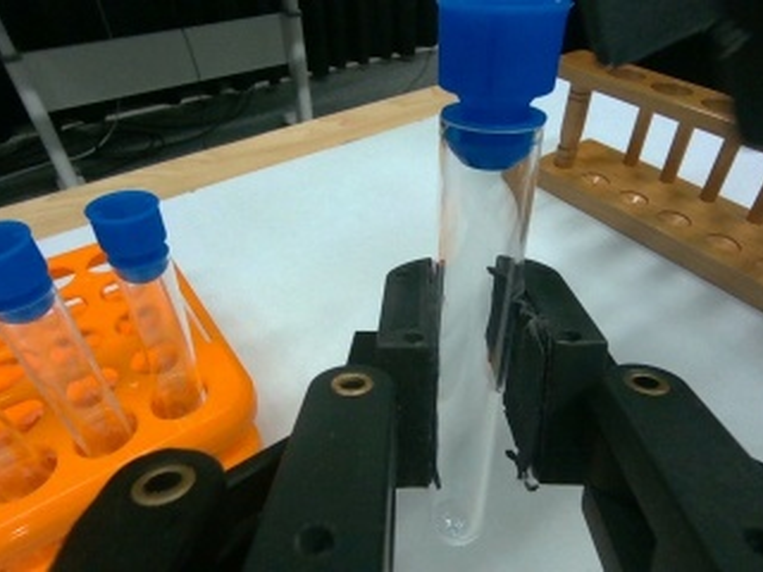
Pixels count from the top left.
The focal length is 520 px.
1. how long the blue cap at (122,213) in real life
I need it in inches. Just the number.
0.9
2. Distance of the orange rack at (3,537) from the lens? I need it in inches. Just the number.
5.3
